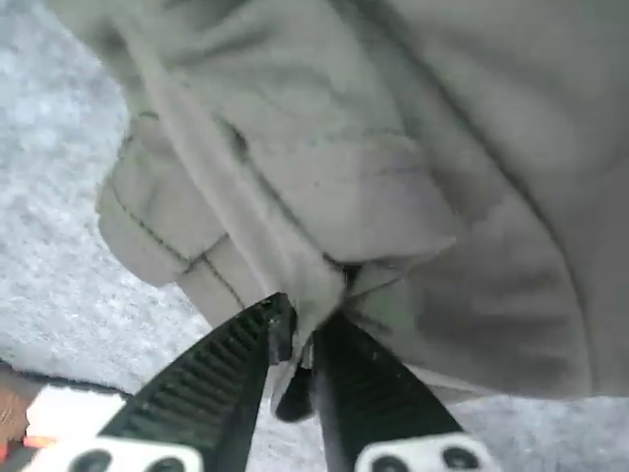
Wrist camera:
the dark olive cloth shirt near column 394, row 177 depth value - 95 mm.
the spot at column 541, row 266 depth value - 106 mm.
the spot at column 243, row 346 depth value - 105 mm.
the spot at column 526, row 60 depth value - 80 mm.
